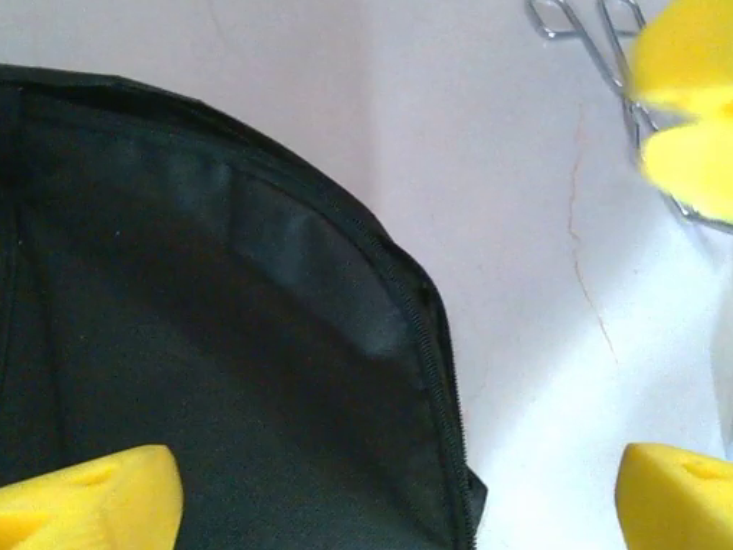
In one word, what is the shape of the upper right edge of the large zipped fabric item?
Curved
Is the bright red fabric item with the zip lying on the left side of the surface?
The fabric item with the zip on the left is black, not bright red.
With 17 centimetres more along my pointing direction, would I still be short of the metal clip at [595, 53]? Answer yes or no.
Yes
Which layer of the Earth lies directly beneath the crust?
The mantle lies directly beneath the Earth's crust.
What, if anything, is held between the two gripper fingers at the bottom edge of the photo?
Nothing appears to be held
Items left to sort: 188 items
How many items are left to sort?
There are 188 items left to sort.
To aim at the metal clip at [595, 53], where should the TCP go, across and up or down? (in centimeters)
15.3 right, 3.1 up
